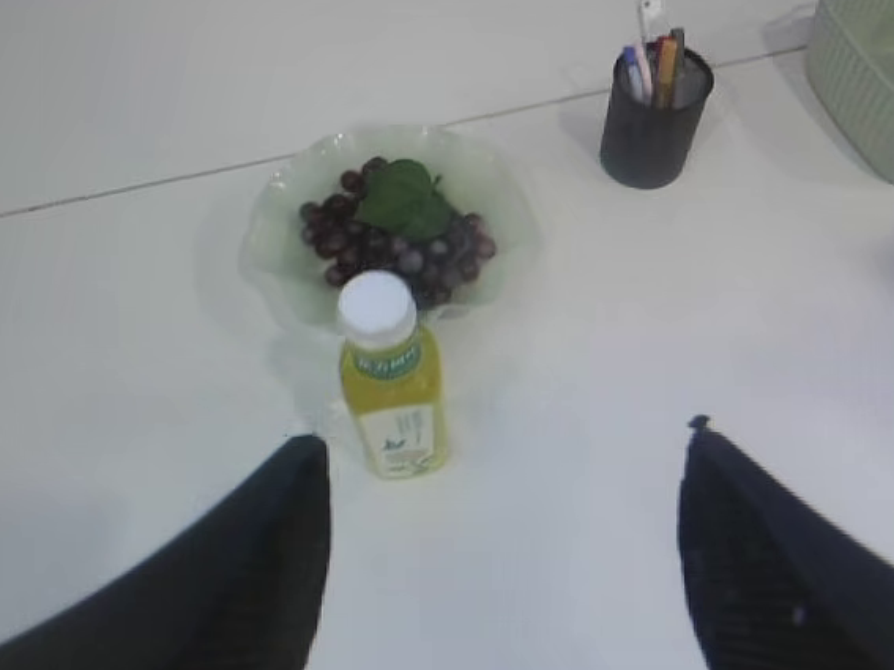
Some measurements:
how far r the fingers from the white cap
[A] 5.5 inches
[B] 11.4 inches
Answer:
B
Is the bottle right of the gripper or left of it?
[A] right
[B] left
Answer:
B
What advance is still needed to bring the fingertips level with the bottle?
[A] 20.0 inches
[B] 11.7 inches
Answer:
B
